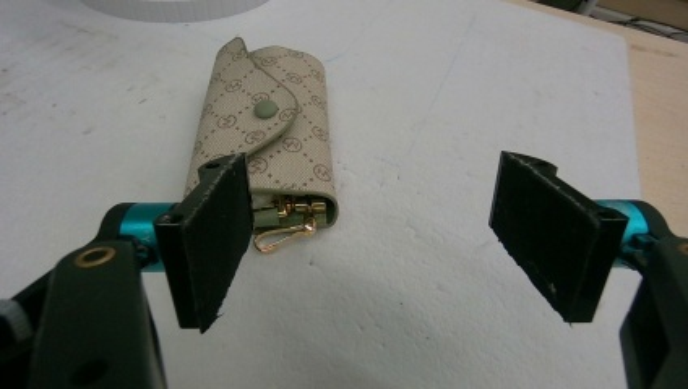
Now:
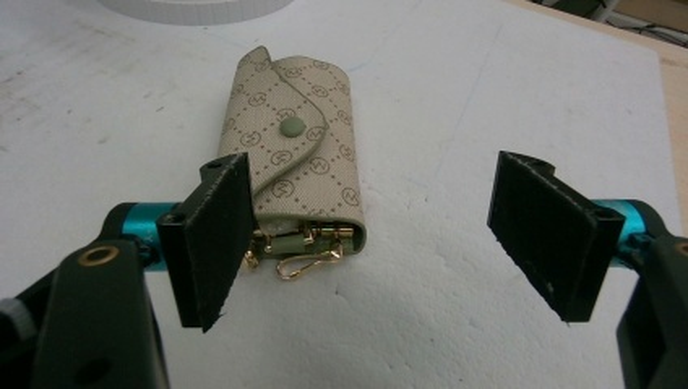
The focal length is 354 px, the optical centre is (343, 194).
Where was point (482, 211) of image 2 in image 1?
[452, 187]
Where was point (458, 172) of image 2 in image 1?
[429, 152]
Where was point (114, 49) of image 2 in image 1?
[98, 46]
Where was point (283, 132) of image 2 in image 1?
[257, 114]
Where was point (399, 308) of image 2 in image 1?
[371, 276]
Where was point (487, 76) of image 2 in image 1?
[460, 64]
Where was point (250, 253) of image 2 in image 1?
hidden
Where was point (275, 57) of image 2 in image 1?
[251, 47]
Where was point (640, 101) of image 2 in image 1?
[606, 83]
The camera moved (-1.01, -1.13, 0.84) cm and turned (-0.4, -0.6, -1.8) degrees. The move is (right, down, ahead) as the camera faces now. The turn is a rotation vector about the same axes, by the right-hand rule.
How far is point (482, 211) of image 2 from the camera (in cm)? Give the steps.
In image 1: (452, 187)
Lens distortion: small
Corrected for the turn = (452, 187) rotated by (0.4, 0.6, 1.8) degrees = (456, 188)
Shift in x = 456 − 482 = -26 px
Pixels from centre = 456 − 343 = 113 px
Depth = (focal length × move right − pixels from centre × move ahead) / shift = (354 × (-1.01) − 113 × 0.84) / (-26) = (-357.54 − 94.92) / (-26) = -452.46 / (-26) = 17.4 cm
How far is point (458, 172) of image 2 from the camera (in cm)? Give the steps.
In image 1: (429, 152)
Lens distortion: small
Corrected for the turn = (429, 152) rotated by (0.4, 0.6, 1.8) degrees = (434, 152)
Shift in x = 434 − 458 = -24 px
Pixels from centre = 434 − 343 = 91 px
Depth = (focal length × move right − pixels from centre × move ahead) / shift = (354 × (-1.01) − 91 × 0.84) / (-24) = (-357.54 − 76.44) / (-24) = -433.98 / (-24) = 18.1 cm
